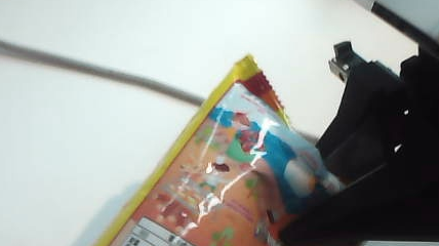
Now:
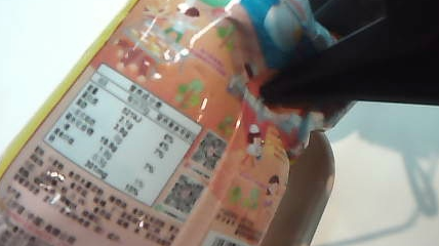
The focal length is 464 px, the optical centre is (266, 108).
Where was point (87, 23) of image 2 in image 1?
[106, 176]
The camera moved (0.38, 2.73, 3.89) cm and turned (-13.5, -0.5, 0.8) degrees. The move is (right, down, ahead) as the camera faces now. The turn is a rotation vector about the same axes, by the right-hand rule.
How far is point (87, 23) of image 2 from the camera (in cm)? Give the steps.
In image 1: (106, 176)
Lens distortion: small
Without the rotation = (106, 176) rotated by (13.5, 0.5, -0.8) degrees = (112, 68)
Parallax in y = 68 − 23 = 45 px
Pixels from centre = 68 − 108 = -40 px
Depth = (focal length × move down − pixels from centre × move ahead) / parallax = (464 × 2.73 − (-40) × 3.89) / 45 = (1266.72 − (-155.6)) / 45 = 1422.32 / 45 = 31.6 cm
